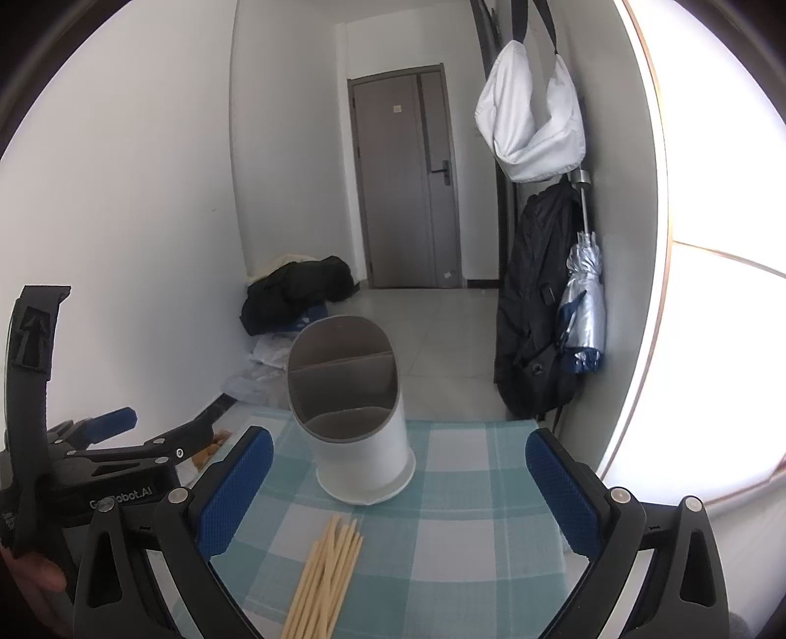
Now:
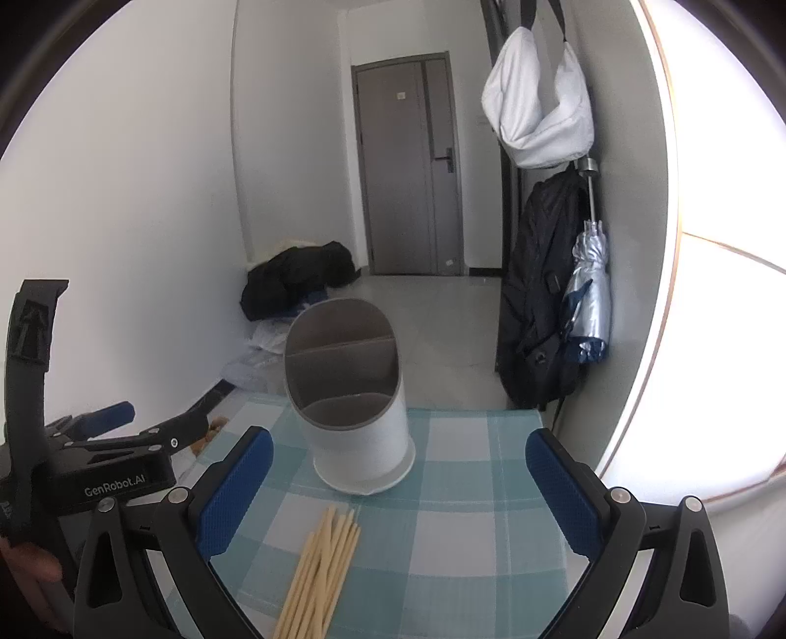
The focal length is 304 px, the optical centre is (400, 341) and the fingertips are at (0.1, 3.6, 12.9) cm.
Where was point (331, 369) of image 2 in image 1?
[333, 384]
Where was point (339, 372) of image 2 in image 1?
[340, 387]
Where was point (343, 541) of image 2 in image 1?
[347, 549]
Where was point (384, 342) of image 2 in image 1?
[383, 358]
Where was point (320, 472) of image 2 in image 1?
[323, 483]
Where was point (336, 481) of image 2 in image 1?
[339, 492]
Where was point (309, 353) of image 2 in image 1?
[311, 369]
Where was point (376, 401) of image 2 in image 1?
[376, 415]
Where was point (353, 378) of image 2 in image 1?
[354, 392]
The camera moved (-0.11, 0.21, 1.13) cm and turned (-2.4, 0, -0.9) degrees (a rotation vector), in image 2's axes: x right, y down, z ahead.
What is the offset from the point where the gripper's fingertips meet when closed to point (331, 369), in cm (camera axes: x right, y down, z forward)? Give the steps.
In image 1: (333, 384)
Lens distortion: small
With the camera's turn undone = (333, 384) rotated by (2.4, 0, 0.9) degrees = (333, 370)
Disparity in x = 333 − 331 = 2 px, too small to triangulate
Depth ≈ 28.9 cm
Right of the camera ≈ -6.8 cm
Down from the camera ≈ 2.7 cm
From the fingertips = (right, down, depth) − fingertips = (-6.8, 2.7, 28.9) − (0.1, 3.6, 12.9) = (-6.9, -0.9, 16.0) cm
Between the fingers? no
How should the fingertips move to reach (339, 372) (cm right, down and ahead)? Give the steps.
In image 1: (340, 387)
Lens distortion: small
With the camera's turn undone = (340, 387) rotated by (2.4, 0, 0.9) degrees = (340, 373)
Disparity in x = 340 − 339 = 1 px, too small to triangulate
Depth ≈ 29.1 cm
Right of the camera ≈ -6.0 cm
Down from the camera ≈ 3.0 cm
From the fingertips = (right, down, depth) − fingertips = (-6.0, 3.0, 29.1) − (0.1, 3.6, 12.9) = (-6.1, -0.6, 16.2) cm
Between the fingers? no
